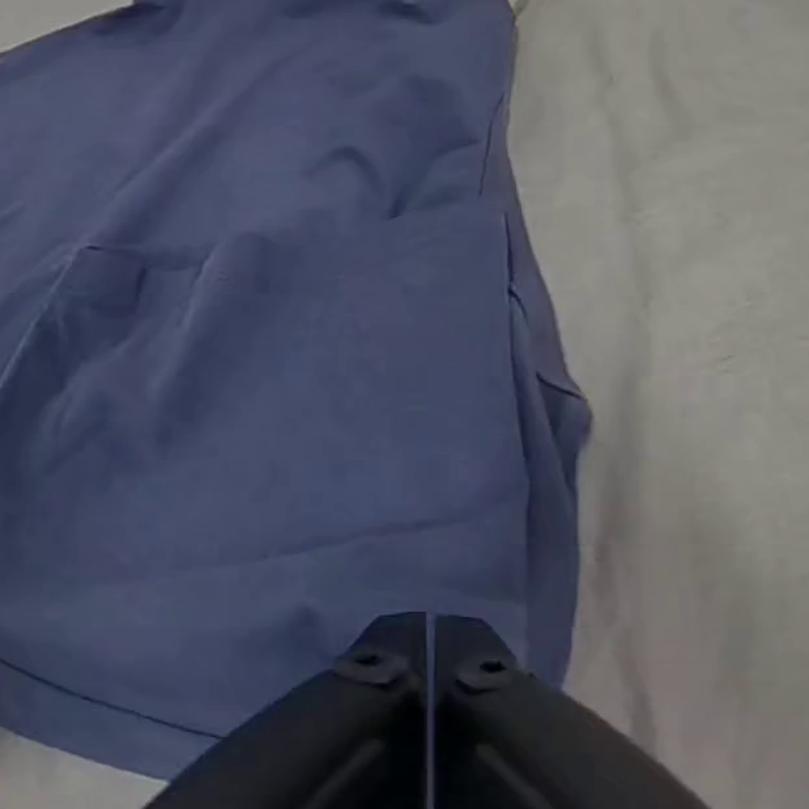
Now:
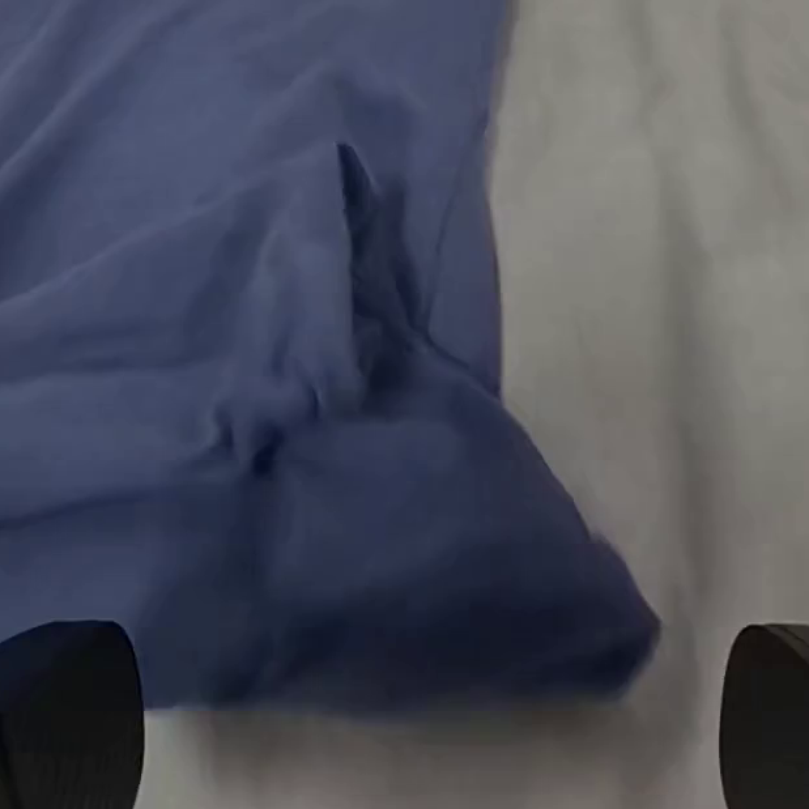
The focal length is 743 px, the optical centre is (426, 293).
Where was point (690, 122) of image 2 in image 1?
[630, 98]
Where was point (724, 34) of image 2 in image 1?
[652, 50]
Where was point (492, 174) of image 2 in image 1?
[507, 133]
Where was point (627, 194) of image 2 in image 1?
[591, 137]
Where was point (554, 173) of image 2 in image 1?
[546, 130]
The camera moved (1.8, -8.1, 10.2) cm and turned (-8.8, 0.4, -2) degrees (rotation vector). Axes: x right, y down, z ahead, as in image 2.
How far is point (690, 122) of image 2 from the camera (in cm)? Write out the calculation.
Same point in image 1: (630, 98)
Lens distortion: too large to triangulate
Depth ≈ 19.2 cm
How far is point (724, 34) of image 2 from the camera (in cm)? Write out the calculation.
Same point in image 1: (652, 50)
Lens distortion: too large to triangulate
Depth ≈ 21.1 cm
